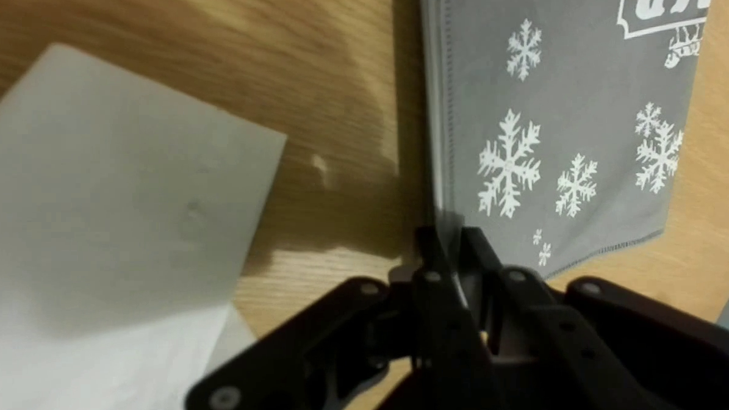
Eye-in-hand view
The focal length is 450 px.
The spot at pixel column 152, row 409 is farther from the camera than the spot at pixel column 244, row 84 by 22 millimetres.
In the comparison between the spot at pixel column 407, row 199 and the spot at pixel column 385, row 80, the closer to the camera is the spot at pixel column 385, row 80.
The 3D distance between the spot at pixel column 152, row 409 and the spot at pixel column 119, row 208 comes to 71 millimetres.
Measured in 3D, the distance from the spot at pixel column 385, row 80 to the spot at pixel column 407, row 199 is 47 millimetres.
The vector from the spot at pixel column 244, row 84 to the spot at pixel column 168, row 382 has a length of 97 millimetres.
